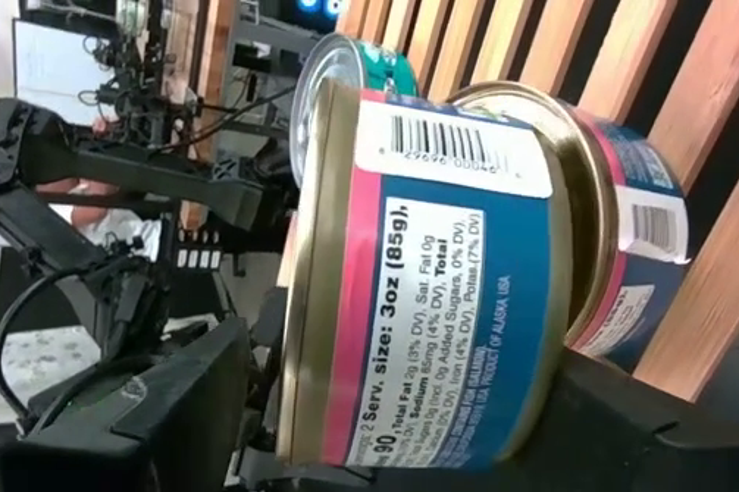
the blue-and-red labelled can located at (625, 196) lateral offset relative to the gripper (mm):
right by 58
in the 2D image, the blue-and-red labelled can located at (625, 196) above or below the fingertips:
above
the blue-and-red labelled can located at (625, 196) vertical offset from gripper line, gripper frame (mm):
up by 31
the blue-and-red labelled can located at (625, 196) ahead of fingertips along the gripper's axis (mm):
14
